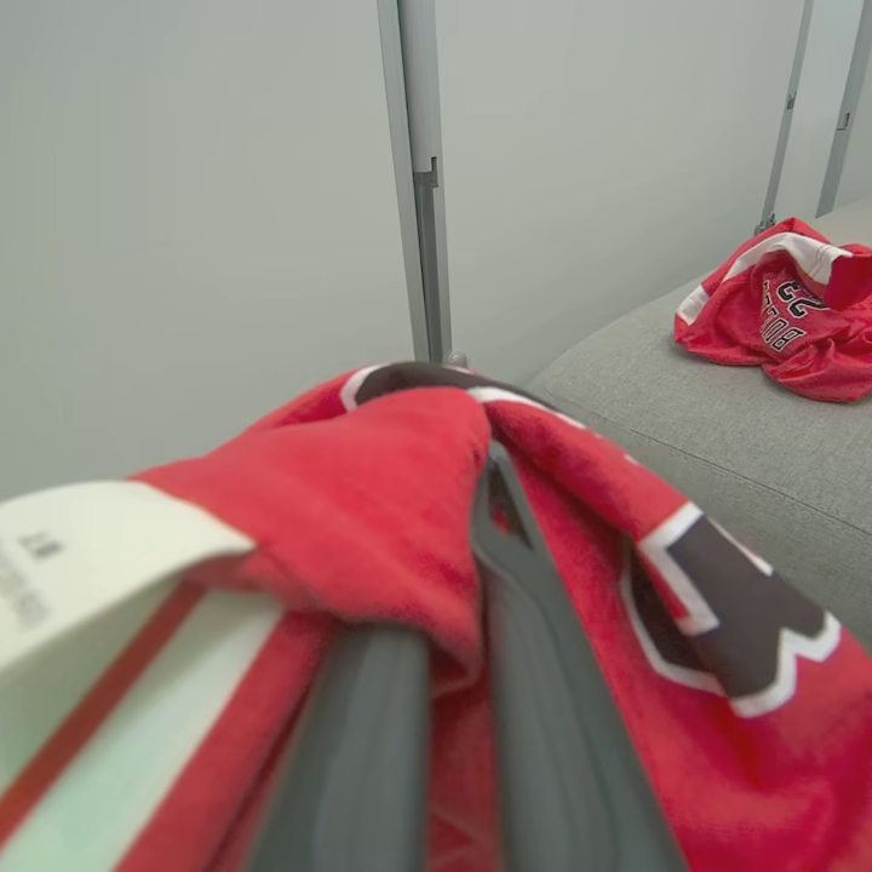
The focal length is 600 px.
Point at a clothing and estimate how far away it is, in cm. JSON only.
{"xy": [799, 310], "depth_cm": 46.0}
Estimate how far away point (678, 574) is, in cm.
8.6
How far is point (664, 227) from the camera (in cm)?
112.2
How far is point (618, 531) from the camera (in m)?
0.095
